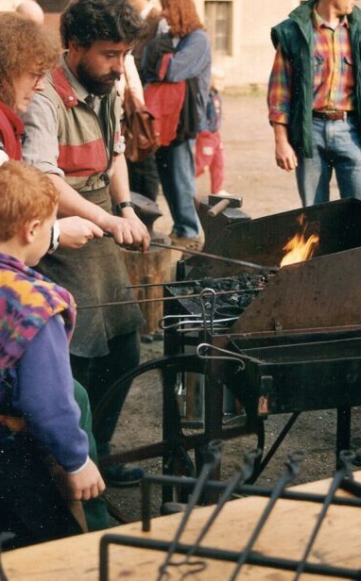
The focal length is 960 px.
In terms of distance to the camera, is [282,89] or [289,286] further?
[282,89]

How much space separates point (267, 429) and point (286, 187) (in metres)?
5.62

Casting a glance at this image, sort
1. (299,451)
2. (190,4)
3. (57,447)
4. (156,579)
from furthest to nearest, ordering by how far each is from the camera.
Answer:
1. (190,4)
2. (299,451)
3. (57,447)
4. (156,579)

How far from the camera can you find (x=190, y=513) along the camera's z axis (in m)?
1.98

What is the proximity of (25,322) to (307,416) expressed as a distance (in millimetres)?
2494

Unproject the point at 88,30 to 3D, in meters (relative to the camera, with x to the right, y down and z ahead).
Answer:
(-0.30, -0.86, 3.15)

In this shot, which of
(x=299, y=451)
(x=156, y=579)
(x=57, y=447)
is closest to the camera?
(x=156, y=579)

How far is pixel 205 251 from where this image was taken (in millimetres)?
3535

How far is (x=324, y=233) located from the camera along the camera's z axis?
138 inches

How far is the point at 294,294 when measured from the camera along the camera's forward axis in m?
2.79

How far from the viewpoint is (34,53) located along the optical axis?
2.65m

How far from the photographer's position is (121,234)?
3.16 meters

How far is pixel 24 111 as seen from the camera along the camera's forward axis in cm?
274

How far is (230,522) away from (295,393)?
643mm

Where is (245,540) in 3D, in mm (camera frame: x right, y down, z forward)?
(135, 522, 2029)

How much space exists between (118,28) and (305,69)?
7.25ft

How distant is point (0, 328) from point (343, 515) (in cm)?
88

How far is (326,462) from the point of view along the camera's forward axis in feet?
13.1

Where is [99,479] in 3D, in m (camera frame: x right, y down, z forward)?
(-0.20, 0.47, 2.44)

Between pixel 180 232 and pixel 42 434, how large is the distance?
4825mm

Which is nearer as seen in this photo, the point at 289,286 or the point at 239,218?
the point at 289,286

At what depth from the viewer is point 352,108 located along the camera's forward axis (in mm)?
5223

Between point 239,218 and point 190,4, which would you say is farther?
point 190,4
